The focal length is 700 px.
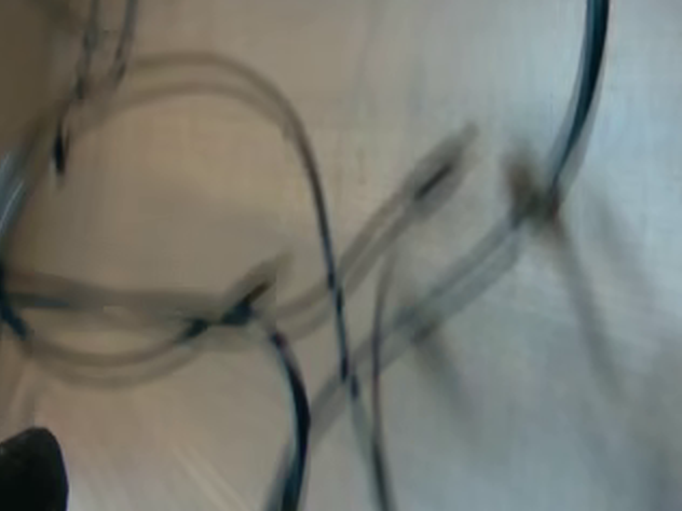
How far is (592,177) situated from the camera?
0.628 feet

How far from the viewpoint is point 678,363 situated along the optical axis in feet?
0.545

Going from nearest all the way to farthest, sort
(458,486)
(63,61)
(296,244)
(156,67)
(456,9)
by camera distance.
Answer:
(458,486) < (456,9) < (296,244) < (156,67) < (63,61)

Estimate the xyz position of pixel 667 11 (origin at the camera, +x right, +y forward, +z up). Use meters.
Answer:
(0.088, 0.175, 0.065)

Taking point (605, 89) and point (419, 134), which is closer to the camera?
point (605, 89)

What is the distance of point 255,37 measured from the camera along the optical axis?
0.376m

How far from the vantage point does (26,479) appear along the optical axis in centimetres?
9.0

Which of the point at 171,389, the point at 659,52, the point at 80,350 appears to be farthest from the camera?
the point at 80,350

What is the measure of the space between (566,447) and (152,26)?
1.456ft

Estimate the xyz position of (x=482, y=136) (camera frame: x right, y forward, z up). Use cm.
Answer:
(4.8, 22.9, 4.0)

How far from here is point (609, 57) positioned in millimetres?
190

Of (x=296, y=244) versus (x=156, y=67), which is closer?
(x=296, y=244)

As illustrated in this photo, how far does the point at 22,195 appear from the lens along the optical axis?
2.642 feet

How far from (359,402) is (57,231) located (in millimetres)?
482

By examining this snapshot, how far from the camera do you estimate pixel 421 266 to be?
24.8 cm

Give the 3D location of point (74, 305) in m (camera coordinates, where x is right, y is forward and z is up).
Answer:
(-0.213, 0.590, -0.039)

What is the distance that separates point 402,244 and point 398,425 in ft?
0.211

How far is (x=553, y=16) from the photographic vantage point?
20.8 centimetres

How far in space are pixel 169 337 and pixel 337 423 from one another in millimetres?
177

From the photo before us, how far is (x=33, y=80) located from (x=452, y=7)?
0.674 m

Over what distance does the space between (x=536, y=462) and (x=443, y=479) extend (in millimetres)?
39

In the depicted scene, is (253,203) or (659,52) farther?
(253,203)

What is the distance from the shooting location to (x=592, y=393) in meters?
0.185
